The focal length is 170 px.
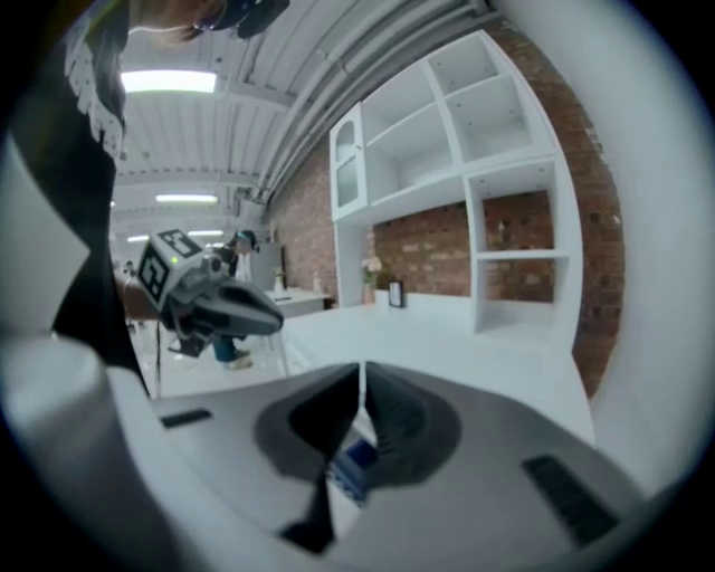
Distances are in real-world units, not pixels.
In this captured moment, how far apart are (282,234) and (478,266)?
2983 millimetres

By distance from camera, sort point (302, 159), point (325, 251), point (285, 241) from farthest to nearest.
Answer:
point (285, 241)
point (302, 159)
point (325, 251)

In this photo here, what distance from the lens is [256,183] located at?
2535 mm

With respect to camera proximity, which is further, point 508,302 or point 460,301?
point 460,301

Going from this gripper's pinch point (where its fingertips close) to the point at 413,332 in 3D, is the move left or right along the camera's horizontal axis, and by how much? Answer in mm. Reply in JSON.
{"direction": "right", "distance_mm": 184}

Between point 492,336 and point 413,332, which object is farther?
point 413,332

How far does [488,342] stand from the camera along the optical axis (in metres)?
0.402

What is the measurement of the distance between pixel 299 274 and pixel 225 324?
2.203 meters

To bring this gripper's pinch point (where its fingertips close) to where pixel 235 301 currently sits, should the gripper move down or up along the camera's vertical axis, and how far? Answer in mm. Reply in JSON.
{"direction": "up", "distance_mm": 26}

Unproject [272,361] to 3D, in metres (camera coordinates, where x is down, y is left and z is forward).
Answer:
(0.887, 1.029, 1.655)

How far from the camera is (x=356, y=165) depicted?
729 mm

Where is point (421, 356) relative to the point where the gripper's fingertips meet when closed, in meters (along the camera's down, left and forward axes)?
(0.137, -0.156, 0.291)

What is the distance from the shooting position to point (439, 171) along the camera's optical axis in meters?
0.684

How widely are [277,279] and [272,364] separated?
102.7cm

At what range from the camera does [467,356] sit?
0.362 meters

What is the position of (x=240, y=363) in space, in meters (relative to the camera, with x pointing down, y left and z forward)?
(0.882, 1.334, 1.486)

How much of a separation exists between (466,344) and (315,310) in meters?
1.304

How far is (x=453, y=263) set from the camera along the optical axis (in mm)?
766

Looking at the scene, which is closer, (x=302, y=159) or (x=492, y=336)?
(x=492, y=336)

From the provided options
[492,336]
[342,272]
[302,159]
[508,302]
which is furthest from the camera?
[302,159]

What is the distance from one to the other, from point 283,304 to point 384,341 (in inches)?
42.54

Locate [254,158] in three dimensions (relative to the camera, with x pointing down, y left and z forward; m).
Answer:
(-2.017, 1.767, 2.061)

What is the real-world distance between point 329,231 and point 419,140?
1124 mm

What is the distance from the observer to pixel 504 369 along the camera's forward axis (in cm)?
28.0

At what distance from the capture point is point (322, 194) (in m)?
1.599

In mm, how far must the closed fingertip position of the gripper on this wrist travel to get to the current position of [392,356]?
347

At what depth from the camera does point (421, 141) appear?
639mm
